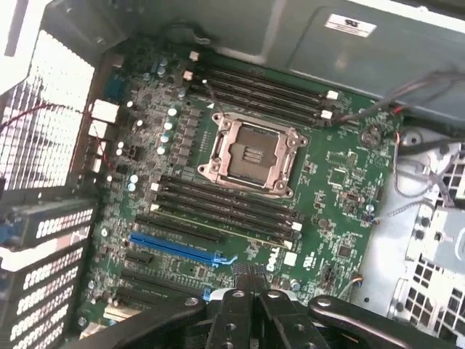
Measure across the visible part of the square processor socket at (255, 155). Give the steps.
Real size ≈ 8.3 cm
Opposite edges: (214, 145), (291, 165)
Size in pixels = √((291 − 214)² + (165 − 145)²) = 80 px
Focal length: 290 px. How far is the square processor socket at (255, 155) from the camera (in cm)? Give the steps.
Depth = focal length × real size ÷ size in pixels = 290 × 8.3 ÷ 80 = 30.1 cm
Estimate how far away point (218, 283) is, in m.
0.304
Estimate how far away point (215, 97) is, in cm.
29.7
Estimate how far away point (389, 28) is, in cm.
18.4
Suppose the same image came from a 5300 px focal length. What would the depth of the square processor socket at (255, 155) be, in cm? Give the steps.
Depth = focal length × real size ÷ size in pixels = 5300 × 8.3 ÷ 80 = 549.9 cm
